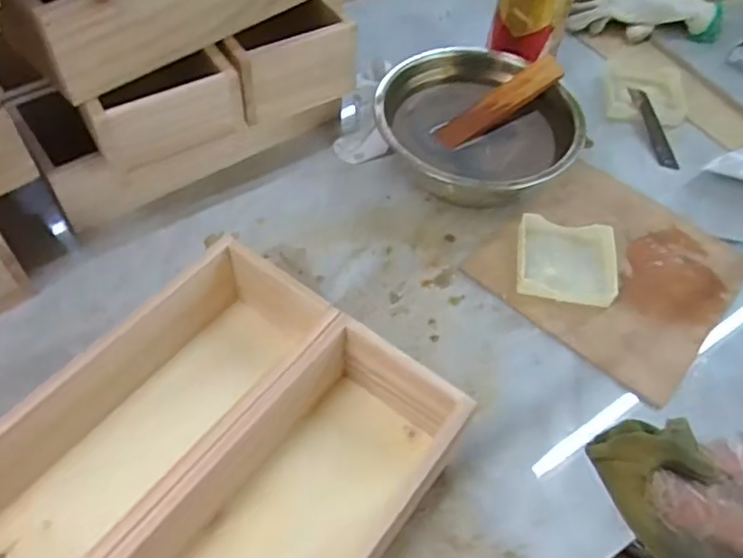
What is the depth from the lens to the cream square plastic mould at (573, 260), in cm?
50.9
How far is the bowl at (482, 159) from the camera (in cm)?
56.0
